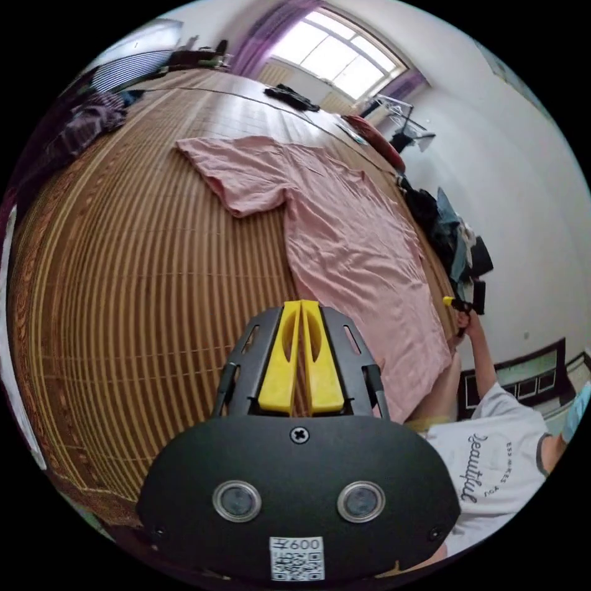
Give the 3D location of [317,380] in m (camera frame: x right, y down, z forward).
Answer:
(0.009, 0.037, 0.070)

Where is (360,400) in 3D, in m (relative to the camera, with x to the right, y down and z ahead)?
(0.026, 0.042, 0.060)

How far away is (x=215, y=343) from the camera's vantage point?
21.4 cm

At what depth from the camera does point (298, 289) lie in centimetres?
30.8

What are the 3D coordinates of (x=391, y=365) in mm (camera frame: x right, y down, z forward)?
(242, 174, 382)

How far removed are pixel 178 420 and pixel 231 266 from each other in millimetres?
230

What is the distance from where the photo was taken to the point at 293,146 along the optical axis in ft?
1.587

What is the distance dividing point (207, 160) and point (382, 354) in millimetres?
595

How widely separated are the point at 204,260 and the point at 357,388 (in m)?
0.256

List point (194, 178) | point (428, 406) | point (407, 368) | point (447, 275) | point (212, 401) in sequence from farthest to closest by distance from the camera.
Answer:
point (447, 275) > point (428, 406) > point (407, 368) > point (194, 178) > point (212, 401)

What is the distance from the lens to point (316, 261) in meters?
0.350

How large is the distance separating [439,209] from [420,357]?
1.065 meters

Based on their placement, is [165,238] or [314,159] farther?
[314,159]

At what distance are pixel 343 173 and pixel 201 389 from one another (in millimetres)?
800

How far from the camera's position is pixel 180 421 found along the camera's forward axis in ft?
0.514

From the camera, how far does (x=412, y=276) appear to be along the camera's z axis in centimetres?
58.7

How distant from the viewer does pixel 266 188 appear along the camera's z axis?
1.154 ft

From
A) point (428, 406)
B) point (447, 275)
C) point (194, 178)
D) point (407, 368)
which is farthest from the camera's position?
point (447, 275)

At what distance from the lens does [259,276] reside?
28.1cm

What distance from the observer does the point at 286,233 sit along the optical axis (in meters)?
0.332

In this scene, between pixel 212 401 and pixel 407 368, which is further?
pixel 407 368

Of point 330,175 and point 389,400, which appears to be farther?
point 330,175

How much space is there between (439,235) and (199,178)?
55.33 inches
